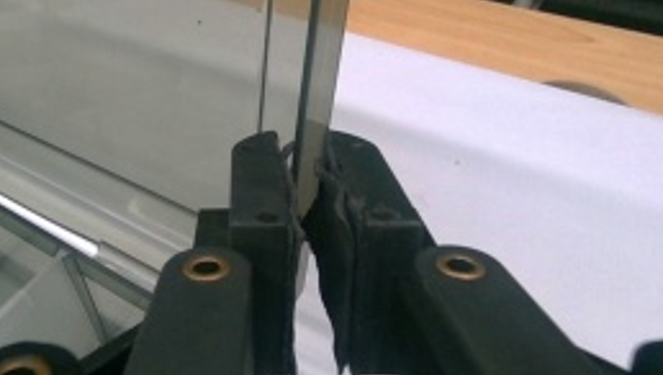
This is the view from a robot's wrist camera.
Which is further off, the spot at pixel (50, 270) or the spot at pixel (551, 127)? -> spot at pixel (551, 127)
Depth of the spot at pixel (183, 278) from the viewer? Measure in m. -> 0.067
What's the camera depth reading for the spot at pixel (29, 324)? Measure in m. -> 0.119
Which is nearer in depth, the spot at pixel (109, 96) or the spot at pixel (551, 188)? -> spot at pixel (109, 96)
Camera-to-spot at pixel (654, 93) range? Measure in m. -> 0.275
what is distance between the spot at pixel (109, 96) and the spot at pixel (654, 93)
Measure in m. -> 0.248
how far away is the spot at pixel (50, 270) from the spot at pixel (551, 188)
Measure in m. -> 0.161
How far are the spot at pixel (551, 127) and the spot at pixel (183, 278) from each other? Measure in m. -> 0.191
